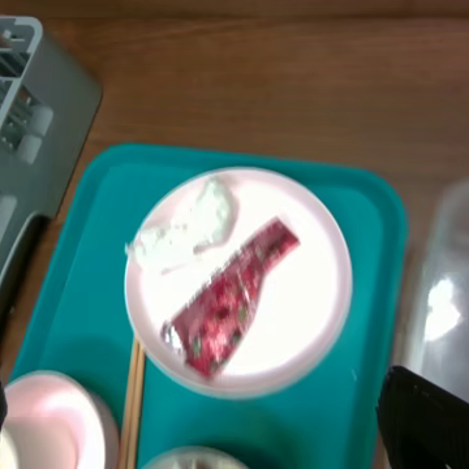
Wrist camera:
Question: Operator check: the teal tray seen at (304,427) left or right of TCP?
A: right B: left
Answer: A

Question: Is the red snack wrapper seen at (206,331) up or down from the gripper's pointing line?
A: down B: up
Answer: A

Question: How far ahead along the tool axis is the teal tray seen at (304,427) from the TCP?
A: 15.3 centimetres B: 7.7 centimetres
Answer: A

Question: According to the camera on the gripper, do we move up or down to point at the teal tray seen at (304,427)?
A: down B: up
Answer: A

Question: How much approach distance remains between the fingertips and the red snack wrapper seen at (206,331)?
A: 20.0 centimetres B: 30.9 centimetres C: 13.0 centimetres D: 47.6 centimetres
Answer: A

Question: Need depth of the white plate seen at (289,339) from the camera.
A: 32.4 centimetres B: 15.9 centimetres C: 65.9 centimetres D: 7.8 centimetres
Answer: A

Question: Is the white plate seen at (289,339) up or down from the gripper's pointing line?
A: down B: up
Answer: A

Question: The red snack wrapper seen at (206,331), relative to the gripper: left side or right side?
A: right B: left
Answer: A

